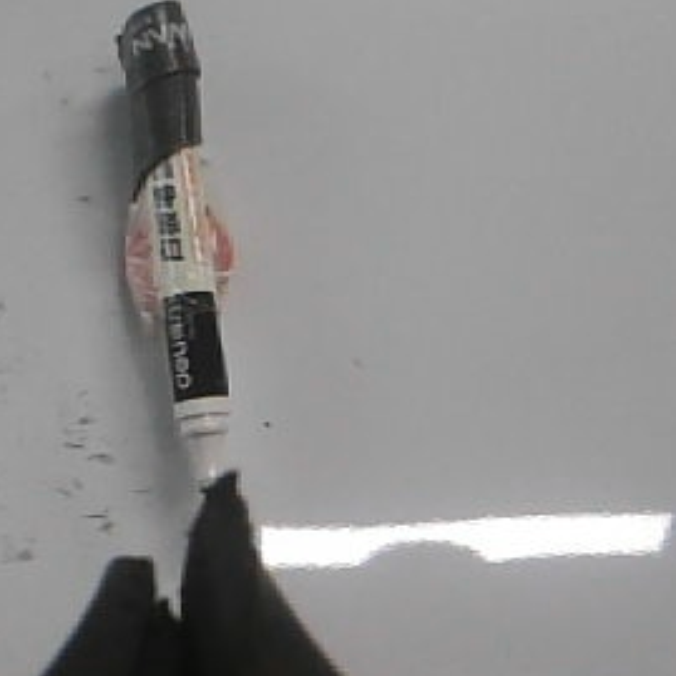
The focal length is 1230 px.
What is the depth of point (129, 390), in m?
0.339
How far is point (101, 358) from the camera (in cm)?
34.1
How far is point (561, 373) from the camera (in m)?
0.342
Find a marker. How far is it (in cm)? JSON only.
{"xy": [174, 234], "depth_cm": 32.1}
